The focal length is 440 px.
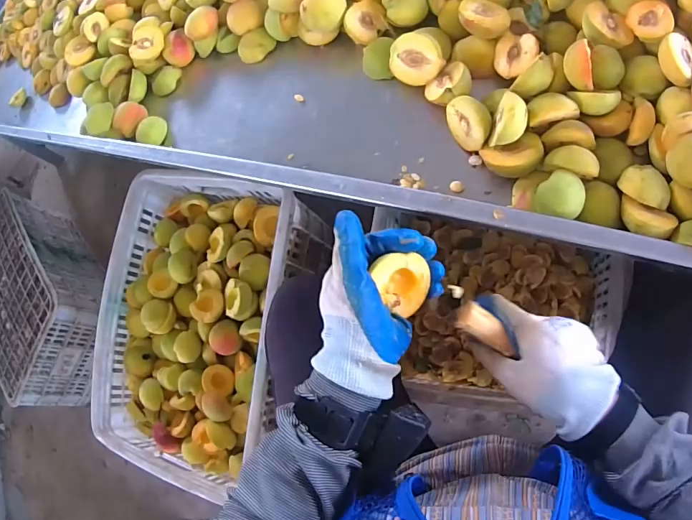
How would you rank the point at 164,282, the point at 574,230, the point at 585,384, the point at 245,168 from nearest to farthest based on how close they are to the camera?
the point at 585,384
the point at 574,230
the point at 245,168
the point at 164,282

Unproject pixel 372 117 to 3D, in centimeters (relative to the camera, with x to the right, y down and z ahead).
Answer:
(2.9, -17.0, 50.8)

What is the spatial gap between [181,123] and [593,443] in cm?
64.3

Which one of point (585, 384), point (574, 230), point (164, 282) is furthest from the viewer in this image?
point (164, 282)

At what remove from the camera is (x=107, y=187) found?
3.893ft

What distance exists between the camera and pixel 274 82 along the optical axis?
575mm

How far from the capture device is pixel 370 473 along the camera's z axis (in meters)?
0.333

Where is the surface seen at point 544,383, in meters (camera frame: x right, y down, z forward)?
(0.149, 0.097, 0.303)

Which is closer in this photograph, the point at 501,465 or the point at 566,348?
the point at 566,348

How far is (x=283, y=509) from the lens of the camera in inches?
11.86

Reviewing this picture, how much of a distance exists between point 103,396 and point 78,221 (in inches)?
30.35

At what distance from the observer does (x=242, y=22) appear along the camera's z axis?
1.850 feet

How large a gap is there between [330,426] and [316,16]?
1.518 ft

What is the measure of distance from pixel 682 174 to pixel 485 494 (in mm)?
349

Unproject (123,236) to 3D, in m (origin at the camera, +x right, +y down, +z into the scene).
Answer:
(-0.423, -0.037, 0.761)

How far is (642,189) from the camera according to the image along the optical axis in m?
0.353

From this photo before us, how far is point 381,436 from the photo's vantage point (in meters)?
0.329

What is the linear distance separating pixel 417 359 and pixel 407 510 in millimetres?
421

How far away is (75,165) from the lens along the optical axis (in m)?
1.244

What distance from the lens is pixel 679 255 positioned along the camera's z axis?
32.9 centimetres

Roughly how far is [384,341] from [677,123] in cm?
35.1

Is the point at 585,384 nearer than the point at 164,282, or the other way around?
the point at 585,384
